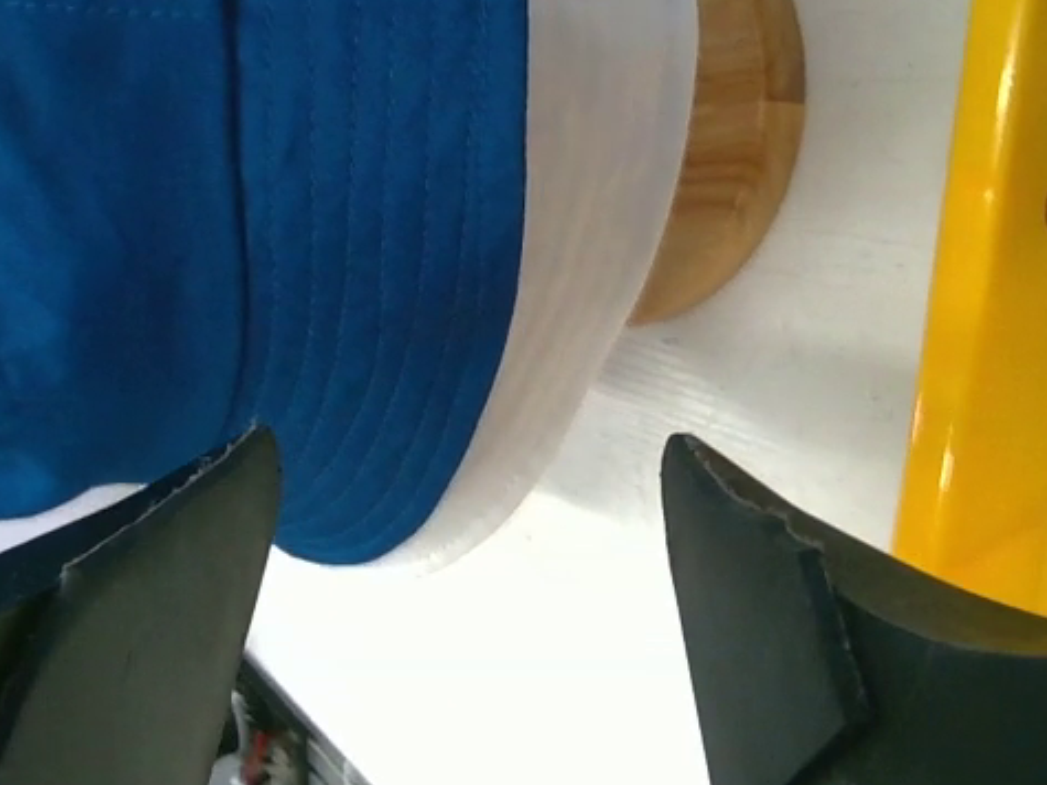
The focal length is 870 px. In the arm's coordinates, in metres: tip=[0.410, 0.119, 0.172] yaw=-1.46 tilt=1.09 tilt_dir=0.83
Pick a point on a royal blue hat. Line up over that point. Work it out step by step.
Royal blue hat: at (164, 87)
Going straight down, the gripper lands at: (912, 360)
Error right in the image ≈ -0.036 m
Error up in the image ≈ 0.061 m
Image right, in the arm's axes = (cos(yaw), sin(yaw)) = (cos(-1.46), sin(-1.46)) = (0.111, -0.994)
Image up, in the arm's axes = (-sin(yaw), cos(yaw)) = (0.994, 0.111)
Move = error right × image right + error up × image up = -0.036 × (0.111, -0.994) + 0.061 × (0.994, 0.111) = (0.057, 0.043) m
New position = tip + move = (0.410, 0.119) + (0.057, 0.043) = (0.467, 0.162) m
Distance to move = √(0.057² + 0.043²) = 0.071 m
Lined up already (within 0.02 m)? 0.071 ≥ 0.02, so no
